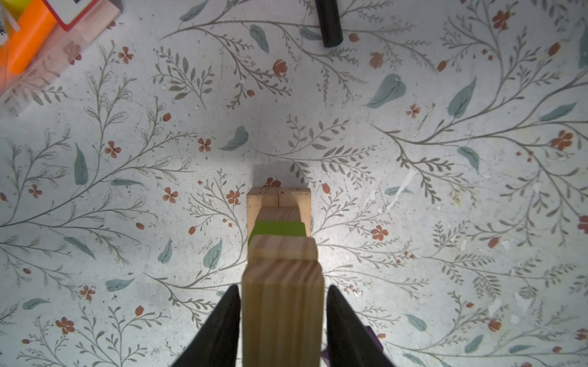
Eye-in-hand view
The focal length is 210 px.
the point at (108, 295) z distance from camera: 20.7 centimeters
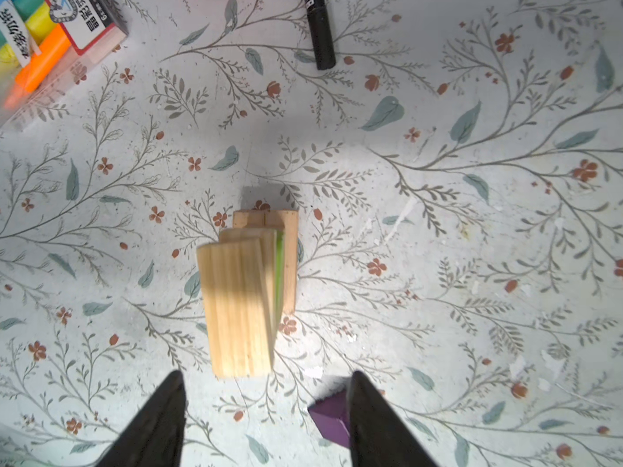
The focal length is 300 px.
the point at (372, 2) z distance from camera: 23.0 centimeters
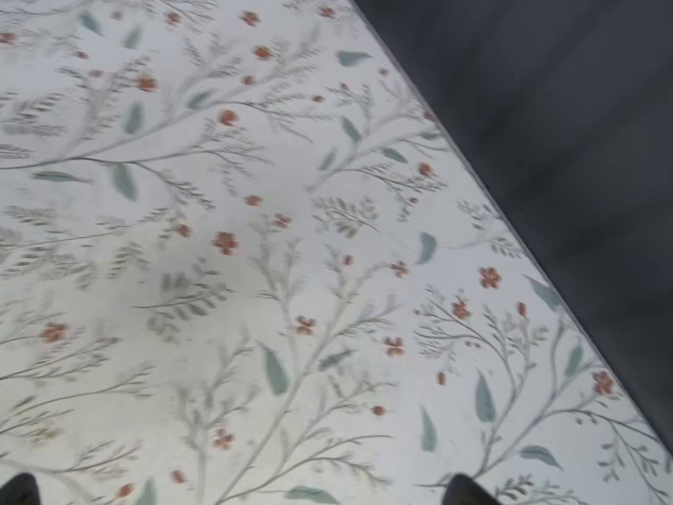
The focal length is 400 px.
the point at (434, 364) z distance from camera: 29.7 centimeters
